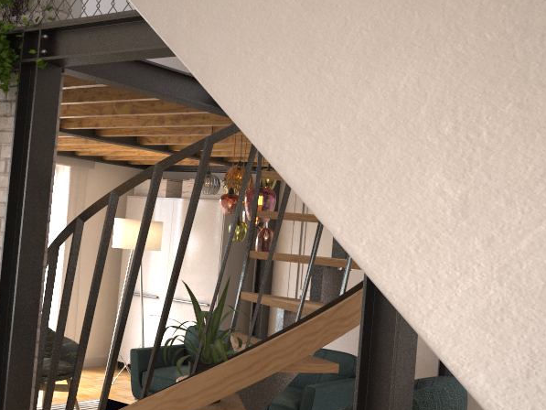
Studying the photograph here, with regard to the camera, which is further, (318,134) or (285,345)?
(285,345)

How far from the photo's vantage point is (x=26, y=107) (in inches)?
148

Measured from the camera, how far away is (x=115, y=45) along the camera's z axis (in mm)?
3432

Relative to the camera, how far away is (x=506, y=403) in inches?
17.3

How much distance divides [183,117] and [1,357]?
96.3 inches

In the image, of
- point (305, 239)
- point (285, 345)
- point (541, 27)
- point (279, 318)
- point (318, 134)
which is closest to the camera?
point (541, 27)

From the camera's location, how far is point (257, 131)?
561mm

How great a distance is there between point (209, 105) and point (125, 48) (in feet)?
4.24

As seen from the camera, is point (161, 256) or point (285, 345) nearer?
point (285, 345)

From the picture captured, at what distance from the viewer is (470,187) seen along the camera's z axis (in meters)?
0.46

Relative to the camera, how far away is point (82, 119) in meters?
6.34

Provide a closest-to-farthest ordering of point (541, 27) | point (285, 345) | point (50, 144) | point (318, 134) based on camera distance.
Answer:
point (541, 27)
point (318, 134)
point (285, 345)
point (50, 144)

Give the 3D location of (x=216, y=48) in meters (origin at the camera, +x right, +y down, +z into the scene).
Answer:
(-0.04, -0.11, 0.59)

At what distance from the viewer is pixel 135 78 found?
4.20 metres

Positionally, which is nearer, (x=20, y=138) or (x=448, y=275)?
(x=448, y=275)

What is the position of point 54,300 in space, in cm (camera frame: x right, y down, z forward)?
(-239, 105, 891)

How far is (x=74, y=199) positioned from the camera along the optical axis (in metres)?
9.05

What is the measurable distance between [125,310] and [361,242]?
3.22m

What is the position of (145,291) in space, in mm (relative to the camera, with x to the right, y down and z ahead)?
(-1427, 971, 9119)

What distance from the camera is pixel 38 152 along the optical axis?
3.68 meters

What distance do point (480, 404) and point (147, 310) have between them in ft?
29.0

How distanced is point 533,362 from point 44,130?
138 inches

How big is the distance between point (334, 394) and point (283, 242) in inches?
112
